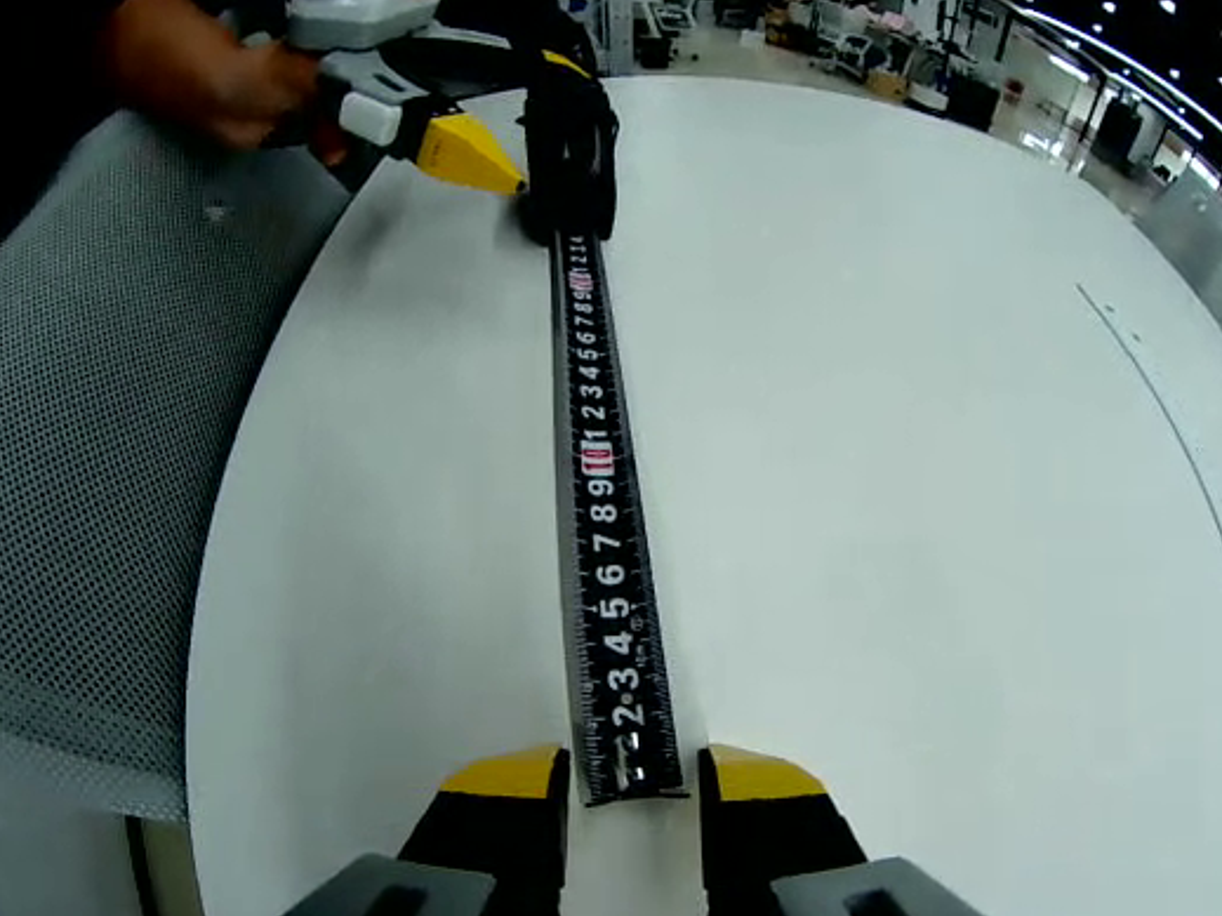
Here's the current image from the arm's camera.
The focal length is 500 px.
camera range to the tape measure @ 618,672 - 0.13 m
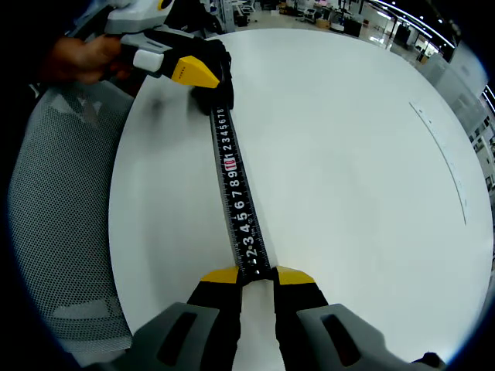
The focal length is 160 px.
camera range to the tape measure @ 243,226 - 0.13 m
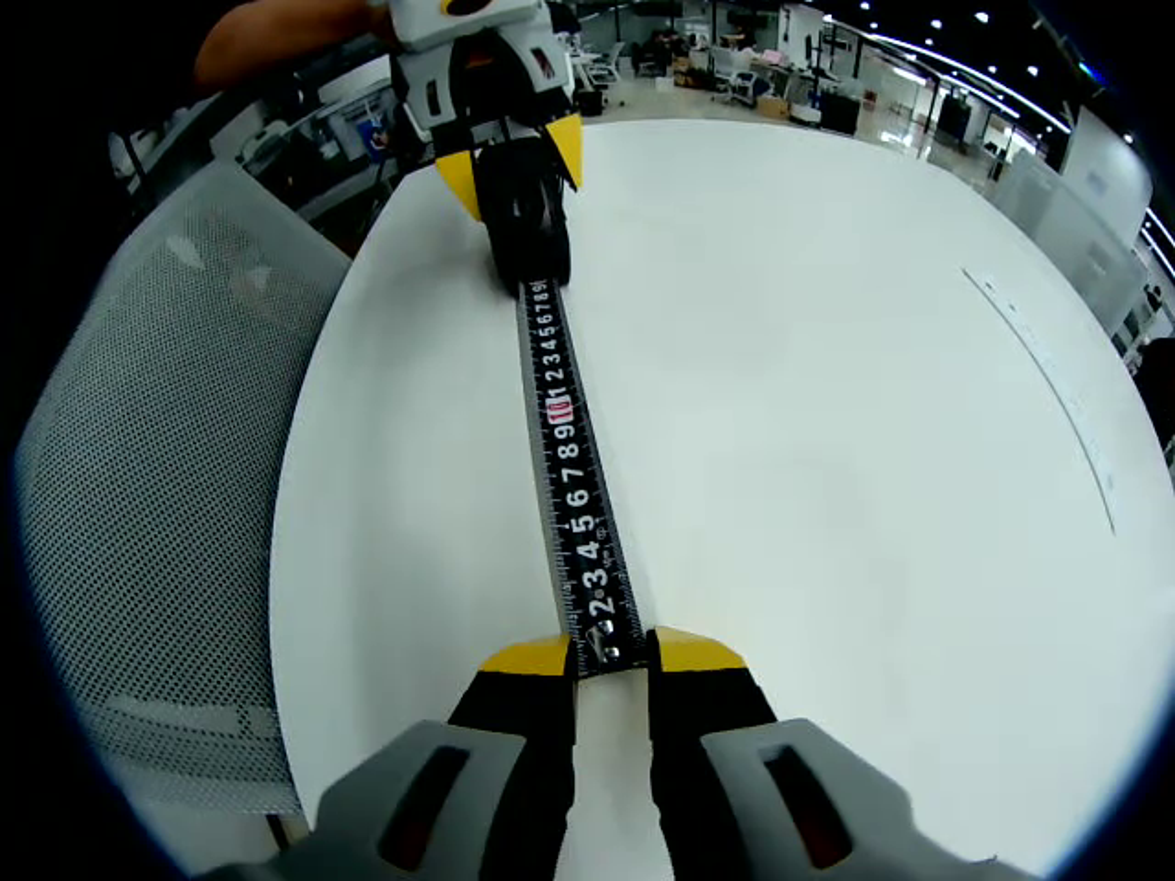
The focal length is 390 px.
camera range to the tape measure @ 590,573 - 0.13 m
